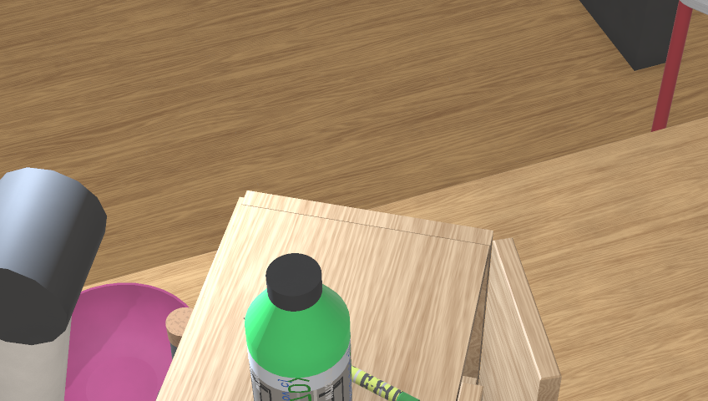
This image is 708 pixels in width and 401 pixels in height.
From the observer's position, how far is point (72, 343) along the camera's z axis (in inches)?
54.46

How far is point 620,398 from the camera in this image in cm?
134.8

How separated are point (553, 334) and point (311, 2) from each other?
1784mm

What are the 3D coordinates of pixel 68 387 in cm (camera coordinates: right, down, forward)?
(-30.6, 20.0, 135.9)

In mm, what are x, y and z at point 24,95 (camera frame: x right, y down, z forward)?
(-737, -235, 2834)

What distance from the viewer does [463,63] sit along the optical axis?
288.5cm

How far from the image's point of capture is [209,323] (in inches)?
32.34

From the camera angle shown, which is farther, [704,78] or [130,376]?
[704,78]

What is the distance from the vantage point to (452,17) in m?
3.002

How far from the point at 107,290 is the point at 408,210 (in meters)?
0.380

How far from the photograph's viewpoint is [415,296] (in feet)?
2.736

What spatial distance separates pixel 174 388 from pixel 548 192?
856mm

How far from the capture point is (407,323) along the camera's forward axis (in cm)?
81.9

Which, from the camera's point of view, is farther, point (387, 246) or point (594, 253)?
point (594, 253)

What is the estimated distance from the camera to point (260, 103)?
2.805 meters

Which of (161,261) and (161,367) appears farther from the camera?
(161,261)

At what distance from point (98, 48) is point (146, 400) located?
173.2 centimetres
